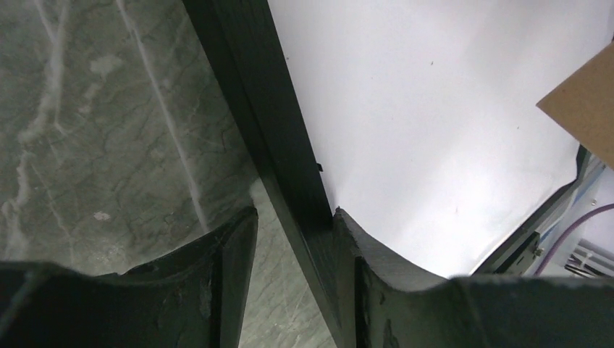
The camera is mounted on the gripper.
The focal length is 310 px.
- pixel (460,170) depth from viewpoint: 23.5 centimetres
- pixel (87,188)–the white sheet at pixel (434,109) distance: 18.3 centimetres
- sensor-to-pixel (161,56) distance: 10.5 centimetres
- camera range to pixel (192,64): 11.2 centimetres
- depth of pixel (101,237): 11.8 centimetres
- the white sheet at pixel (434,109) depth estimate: 19.2 centimetres
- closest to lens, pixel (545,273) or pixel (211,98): pixel (211,98)
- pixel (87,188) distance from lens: 10.9 centimetres
